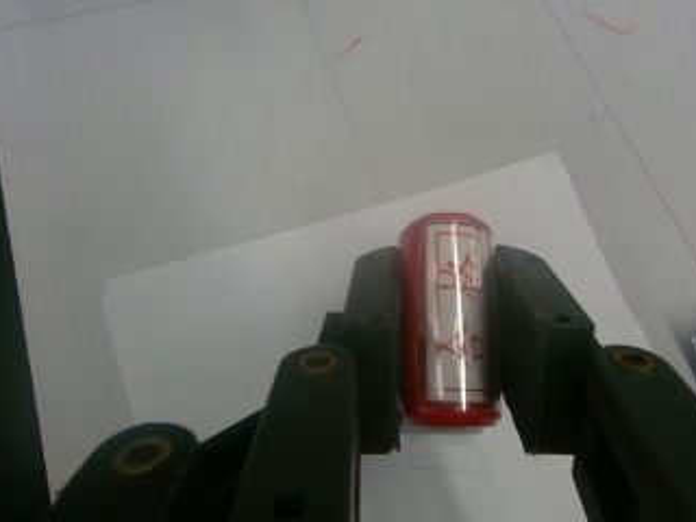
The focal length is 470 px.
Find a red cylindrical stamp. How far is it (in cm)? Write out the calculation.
Position in the image: (451, 394)
Edges: (447, 214), (450, 427)
Apparent size = sqrt((450 - 447)^2 + (427 - 214)^2) = 213 px
Physical size: about 4.2 cm
Depth = focal length * physical size / apparent size = 470 * 4.2 / 213 = 9.3 cm
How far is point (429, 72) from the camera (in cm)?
16.9
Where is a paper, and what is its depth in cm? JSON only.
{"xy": [209, 314], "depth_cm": 13.3}
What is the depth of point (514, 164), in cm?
16.0
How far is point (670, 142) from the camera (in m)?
0.17
